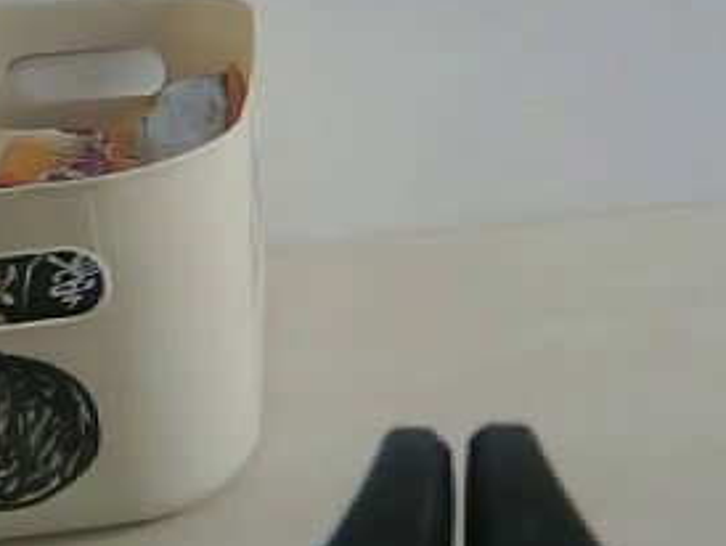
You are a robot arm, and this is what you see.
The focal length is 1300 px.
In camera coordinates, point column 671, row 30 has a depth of 66 centimetres.
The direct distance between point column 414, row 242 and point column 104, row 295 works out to 28 centimetres.
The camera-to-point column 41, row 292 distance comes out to 45 centimetres.
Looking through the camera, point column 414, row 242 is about 70 centimetres away.
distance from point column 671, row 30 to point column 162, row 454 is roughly 34 centimetres
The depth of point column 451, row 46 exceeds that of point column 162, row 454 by 17 centimetres.
